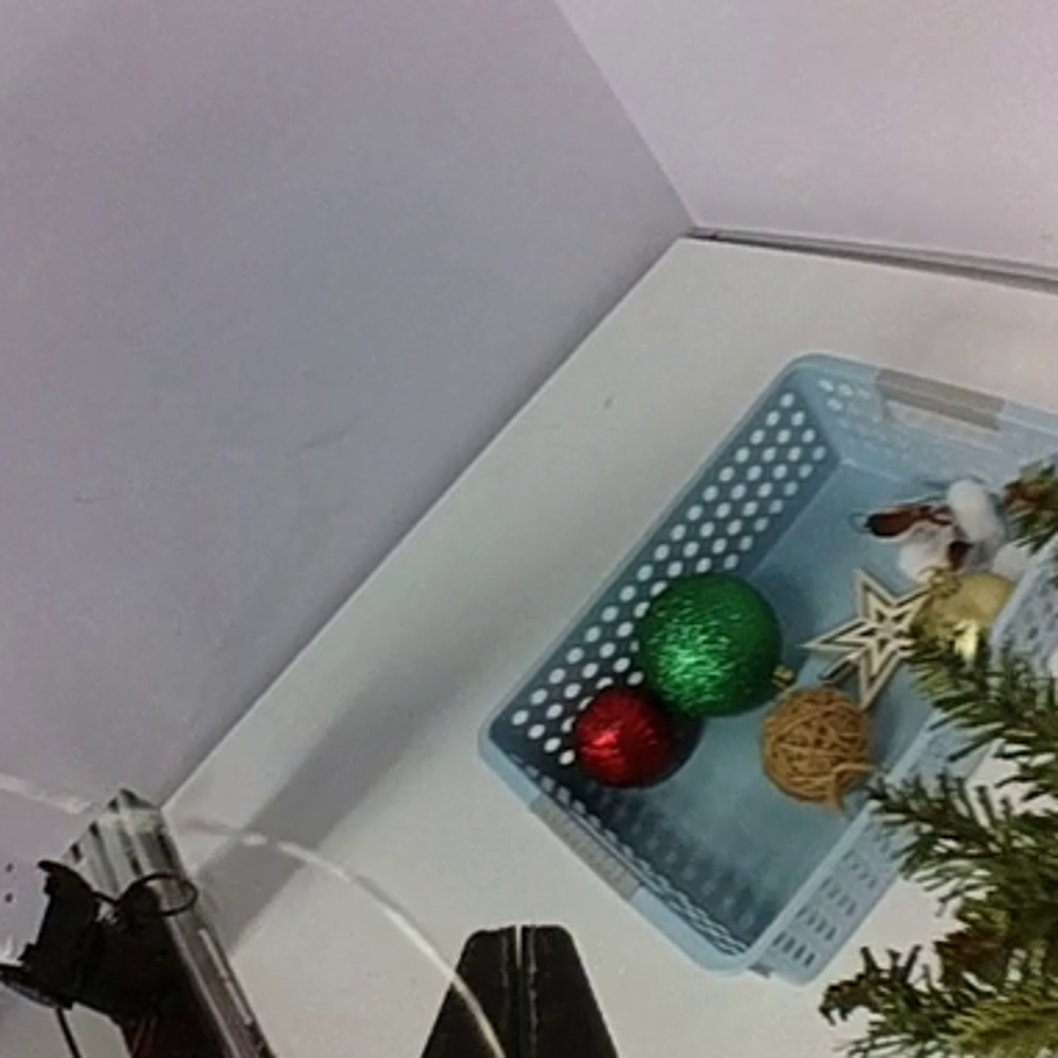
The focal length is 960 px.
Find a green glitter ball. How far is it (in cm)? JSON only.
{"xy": [706, 634], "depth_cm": 47.9}
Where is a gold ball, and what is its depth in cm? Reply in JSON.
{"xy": [812, 731], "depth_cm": 42.2}
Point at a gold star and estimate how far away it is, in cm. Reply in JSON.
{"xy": [867, 645], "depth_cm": 48.2}
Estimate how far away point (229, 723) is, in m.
0.770
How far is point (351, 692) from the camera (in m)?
0.713
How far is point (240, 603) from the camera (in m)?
0.752
